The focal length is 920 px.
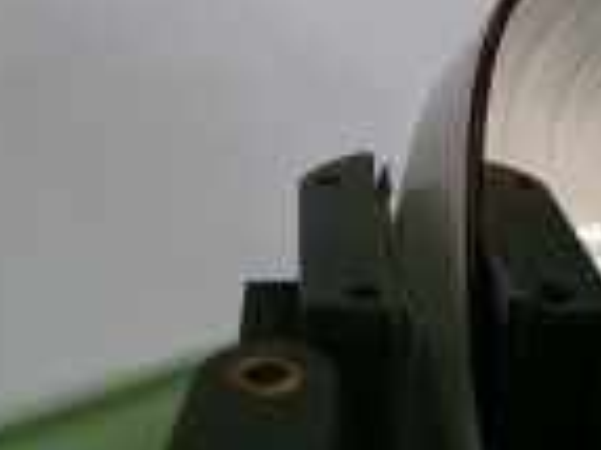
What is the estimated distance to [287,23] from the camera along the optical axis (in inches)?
11.73

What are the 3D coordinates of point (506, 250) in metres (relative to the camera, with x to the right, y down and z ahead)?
(0.020, 0.002, 0.090)

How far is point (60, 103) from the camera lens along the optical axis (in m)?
0.224

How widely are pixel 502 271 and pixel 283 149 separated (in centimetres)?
18.9

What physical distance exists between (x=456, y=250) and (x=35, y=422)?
0.112 meters

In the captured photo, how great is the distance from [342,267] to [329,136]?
20.3 cm

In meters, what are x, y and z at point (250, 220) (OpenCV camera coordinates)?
(-0.013, -0.001, 0.250)

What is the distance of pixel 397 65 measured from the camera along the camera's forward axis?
0.332 metres

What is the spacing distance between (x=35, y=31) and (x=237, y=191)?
0.219 feet

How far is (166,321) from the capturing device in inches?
8.62

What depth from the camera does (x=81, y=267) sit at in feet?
0.688

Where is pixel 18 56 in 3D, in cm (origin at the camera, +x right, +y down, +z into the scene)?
(-6.8, -4.1, 22.1)

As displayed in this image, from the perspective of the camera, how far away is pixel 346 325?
0.269 feet

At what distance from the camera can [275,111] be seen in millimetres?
276

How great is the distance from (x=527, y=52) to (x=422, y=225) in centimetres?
7.2

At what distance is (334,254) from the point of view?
0.091 metres

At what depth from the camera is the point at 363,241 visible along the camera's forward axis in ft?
0.307
